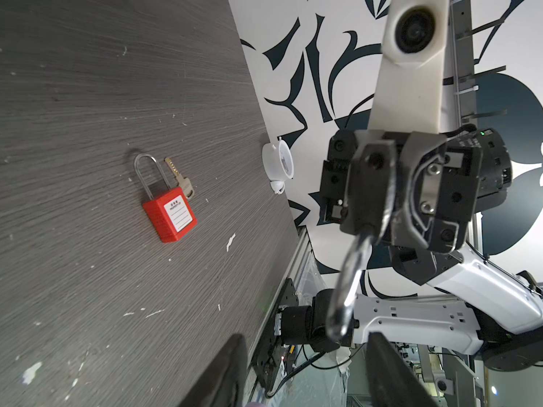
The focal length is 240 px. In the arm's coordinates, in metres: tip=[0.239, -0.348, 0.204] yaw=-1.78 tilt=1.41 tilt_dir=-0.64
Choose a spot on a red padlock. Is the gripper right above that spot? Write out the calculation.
Red padlock: pixel (168, 211)
Spot straight below the gripper: (5, 375)
Gap right in the picture ≈ 0.042 m
Gap up in the picture ≈ 0.137 m
Picture right, in the arm's axes = (cos(yaw), sin(yaw)) = (cos(-1.78), sin(-1.78)) = (-0.208, -0.978)
Picture up, in the arm's axes = (-sin(yaw), cos(yaw)) = (0.978, -0.208)
Move = gap right · picture right + gap up · picture up = 0.042 · (-0.208, -0.978) + 0.137 · (0.978, -0.208) = (0.125, -0.070) m
Target = tip + move = (0.239, -0.348) + (0.125, -0.070) = (0.364, -0.418) m
Distance to move = √(0.125² + (-0.070)²) = 0.143 m
Lined up (within 0.02 m)? 0.143 ≥ 0.02, so no
